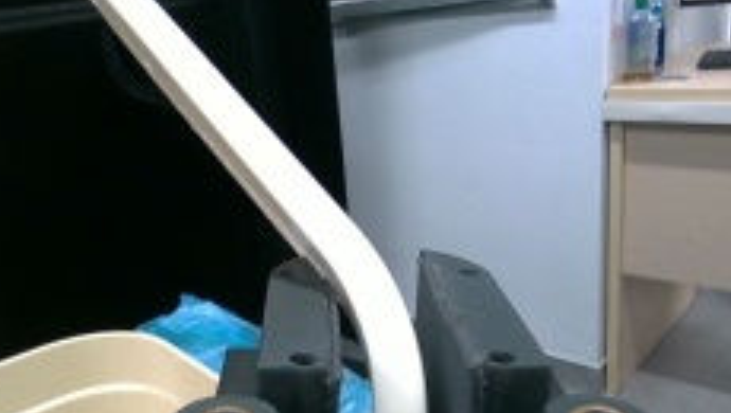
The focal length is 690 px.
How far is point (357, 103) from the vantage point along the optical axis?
6.115 feet

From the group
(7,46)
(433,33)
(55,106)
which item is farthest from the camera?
(433,33)

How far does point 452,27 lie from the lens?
5.322 ft

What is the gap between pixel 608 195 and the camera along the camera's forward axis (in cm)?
151.9

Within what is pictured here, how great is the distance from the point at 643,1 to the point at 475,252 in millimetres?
679

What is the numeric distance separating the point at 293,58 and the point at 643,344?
1.11 metres

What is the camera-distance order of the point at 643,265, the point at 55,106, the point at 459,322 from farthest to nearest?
the point at 643,265 > the point at 55,106 > the point at 459,322

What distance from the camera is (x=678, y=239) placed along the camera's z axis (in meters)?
1.47

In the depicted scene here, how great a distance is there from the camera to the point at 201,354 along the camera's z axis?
466 millimetres

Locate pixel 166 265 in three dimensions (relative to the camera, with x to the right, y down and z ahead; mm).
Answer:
(-487, 145, 1649)

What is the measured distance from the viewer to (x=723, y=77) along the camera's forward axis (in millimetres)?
1434

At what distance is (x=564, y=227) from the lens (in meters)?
1.60

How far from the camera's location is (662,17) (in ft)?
4.77

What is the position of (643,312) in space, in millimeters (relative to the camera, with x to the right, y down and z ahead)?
(674, 263, 1714)

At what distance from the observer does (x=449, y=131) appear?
1.71m

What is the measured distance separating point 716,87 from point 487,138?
18.60 inches

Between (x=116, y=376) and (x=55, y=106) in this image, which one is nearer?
(x=116, y=376)

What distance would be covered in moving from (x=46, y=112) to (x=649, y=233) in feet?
4.21

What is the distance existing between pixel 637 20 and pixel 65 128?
46.38 inches

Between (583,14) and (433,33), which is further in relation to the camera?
(433,33)

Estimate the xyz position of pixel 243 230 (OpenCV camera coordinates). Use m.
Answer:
(-0.325, 0.065, 1.804)

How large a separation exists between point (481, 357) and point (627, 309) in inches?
66.41

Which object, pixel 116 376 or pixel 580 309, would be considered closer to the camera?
pixel 116 376
